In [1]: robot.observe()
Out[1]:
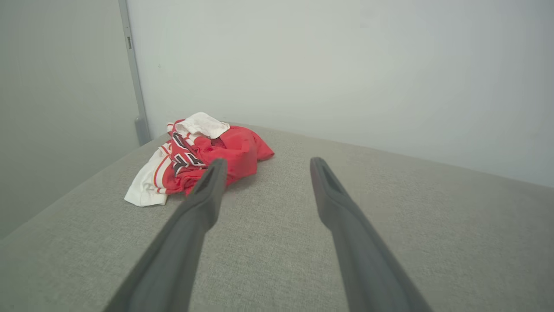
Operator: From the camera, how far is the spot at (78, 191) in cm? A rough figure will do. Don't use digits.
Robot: thirty centimetres
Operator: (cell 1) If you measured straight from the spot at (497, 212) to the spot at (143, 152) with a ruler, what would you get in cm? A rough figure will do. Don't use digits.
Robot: sixty-one centimetres
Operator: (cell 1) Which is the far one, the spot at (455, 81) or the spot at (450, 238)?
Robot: the spot at (455, 81)
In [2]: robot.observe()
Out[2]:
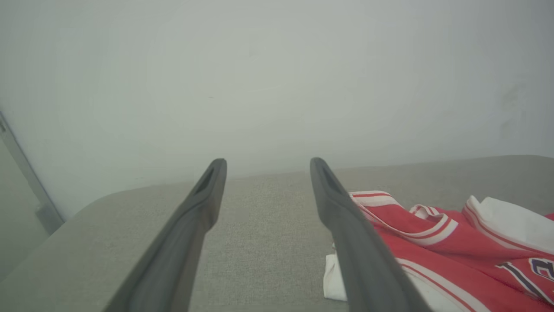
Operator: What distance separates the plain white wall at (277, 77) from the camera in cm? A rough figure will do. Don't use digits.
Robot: fifty-three centimetres
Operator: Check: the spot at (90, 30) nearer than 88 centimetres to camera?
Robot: yep
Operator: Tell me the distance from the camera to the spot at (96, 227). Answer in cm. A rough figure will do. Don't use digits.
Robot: thirty-five centimetres
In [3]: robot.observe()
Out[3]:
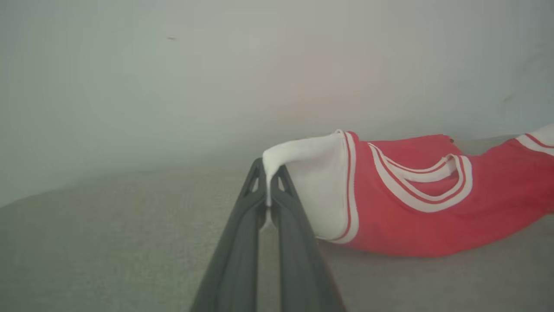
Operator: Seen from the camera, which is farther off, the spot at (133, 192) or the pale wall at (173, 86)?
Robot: the pale wall at (173, 86)
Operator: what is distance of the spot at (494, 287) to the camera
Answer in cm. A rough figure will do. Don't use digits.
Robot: eighteen centimetres
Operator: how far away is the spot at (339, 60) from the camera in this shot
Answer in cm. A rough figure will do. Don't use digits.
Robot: forty centimetres
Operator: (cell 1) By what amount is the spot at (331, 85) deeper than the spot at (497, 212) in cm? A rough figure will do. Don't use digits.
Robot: thirty centimetres
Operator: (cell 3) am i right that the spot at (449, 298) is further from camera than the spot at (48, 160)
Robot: nope
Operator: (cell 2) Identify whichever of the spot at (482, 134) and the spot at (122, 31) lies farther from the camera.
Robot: the spot at (482, 134)
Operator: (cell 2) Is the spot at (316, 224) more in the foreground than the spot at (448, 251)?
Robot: nope
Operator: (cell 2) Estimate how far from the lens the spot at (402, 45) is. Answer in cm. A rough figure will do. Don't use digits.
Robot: fifty-one centimetres
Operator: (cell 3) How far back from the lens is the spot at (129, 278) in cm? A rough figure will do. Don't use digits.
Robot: nineteen centimetres
